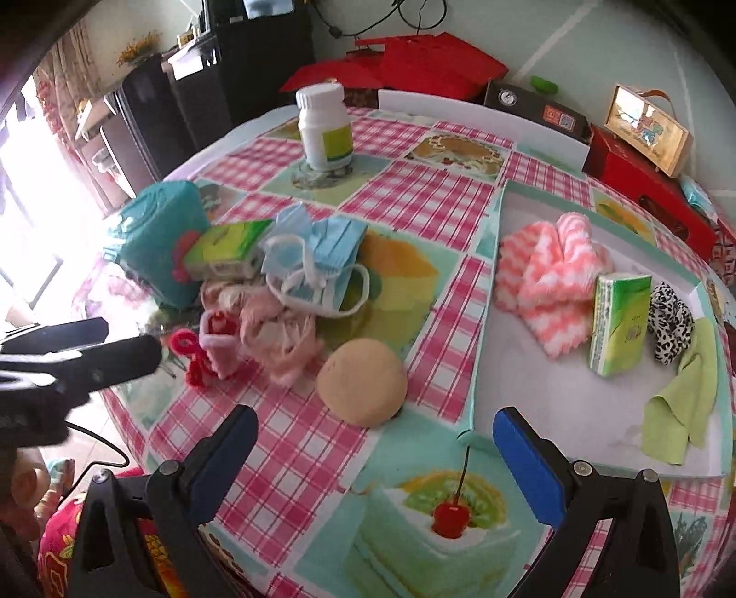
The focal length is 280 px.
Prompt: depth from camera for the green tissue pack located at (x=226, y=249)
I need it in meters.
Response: 0.167 meters.

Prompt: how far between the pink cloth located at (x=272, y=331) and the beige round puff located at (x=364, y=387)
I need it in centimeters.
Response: 6.5 centimeters.

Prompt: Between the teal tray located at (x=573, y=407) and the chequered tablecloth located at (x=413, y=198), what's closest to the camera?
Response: The teal tray.

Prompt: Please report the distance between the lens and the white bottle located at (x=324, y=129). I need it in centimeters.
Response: 24.4 centimeters.

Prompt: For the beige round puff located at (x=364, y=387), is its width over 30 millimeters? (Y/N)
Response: Y.

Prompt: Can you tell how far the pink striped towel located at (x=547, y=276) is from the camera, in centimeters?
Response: 14.9 centimeters.

